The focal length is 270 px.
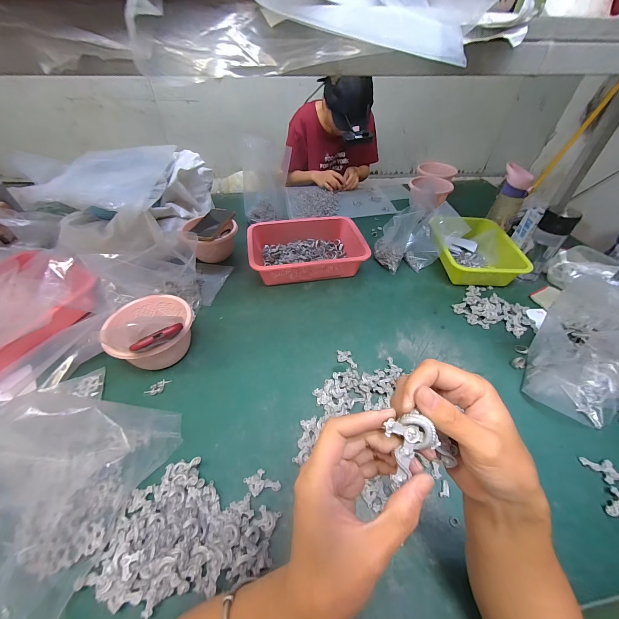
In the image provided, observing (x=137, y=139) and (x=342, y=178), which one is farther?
(x=137, y=139)

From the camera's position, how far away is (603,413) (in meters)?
0.451

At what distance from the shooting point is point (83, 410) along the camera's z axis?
360mm

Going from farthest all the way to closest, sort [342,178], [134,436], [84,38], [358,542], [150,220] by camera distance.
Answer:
[342,178] → [150,220] → [134,436] → [84,38] → [358,542]

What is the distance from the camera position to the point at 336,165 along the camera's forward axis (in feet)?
4.013

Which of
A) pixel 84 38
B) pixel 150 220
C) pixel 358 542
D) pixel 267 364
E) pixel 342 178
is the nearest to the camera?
pixel 358 542

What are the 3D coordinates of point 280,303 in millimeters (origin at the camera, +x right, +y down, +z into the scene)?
(-70, -15, 662)

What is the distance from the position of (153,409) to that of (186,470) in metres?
0.128

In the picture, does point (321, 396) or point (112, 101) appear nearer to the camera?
point (321, 396)

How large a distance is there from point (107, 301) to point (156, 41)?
0.478m

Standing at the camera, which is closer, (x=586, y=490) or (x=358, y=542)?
(x=358, y=542)

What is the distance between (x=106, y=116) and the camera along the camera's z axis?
64.33 inches

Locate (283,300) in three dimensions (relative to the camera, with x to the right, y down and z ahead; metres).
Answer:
(-0.064, -0.022, 0.671)

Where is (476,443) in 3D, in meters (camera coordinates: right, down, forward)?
(0.101, 0.081, 0.165)

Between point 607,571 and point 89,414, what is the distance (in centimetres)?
68.3

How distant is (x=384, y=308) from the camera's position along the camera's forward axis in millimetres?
636

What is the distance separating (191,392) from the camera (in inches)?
19.62

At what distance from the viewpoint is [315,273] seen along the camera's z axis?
735 millimetres

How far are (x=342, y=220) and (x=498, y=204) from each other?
0.511 metres

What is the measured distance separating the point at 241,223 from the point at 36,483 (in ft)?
3.071

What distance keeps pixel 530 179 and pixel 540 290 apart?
0.351 m

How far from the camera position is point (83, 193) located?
0.625 meters

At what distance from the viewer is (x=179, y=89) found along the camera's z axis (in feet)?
5.176
